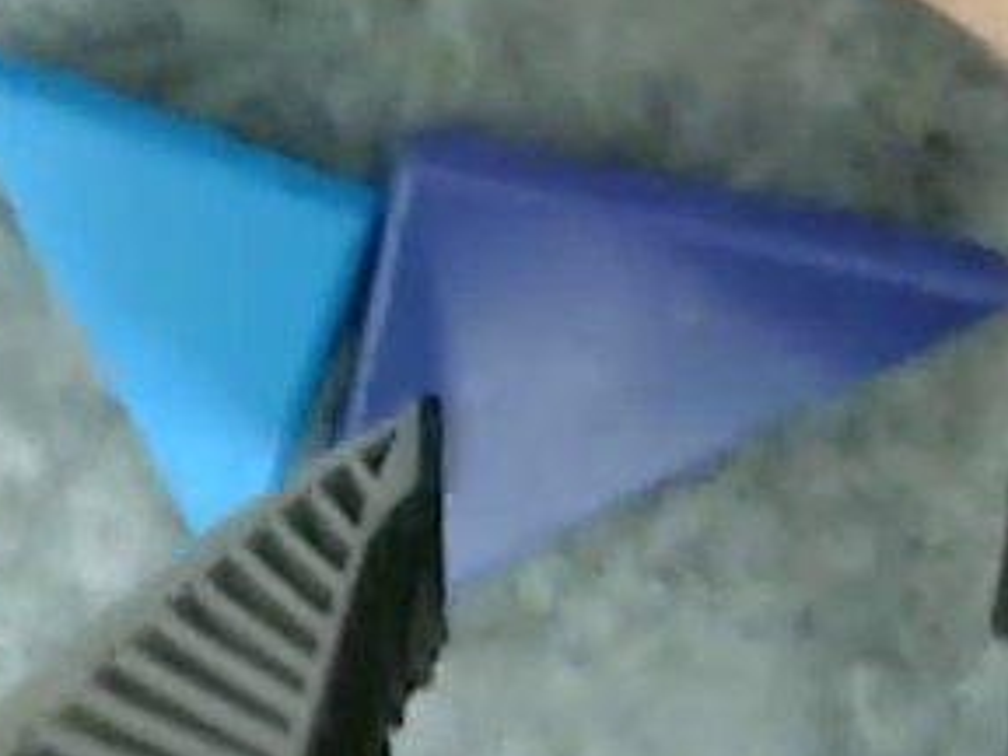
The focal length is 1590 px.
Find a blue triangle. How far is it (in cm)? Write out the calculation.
Location: (204, 257)
Endpoints: (63, 300), (301, 167)
Size in pixels = √((301 − 63)² + (300 − 167)²) = 273 px
Actual size ≈ 2.3 cm
Distance from the camera = focal length × actual size ÷ size in pixels = 1590 × 2.3 ÷ 273 = 13.4 cm
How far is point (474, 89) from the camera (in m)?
0.130
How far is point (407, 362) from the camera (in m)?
0.130
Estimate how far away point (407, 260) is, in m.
0.126
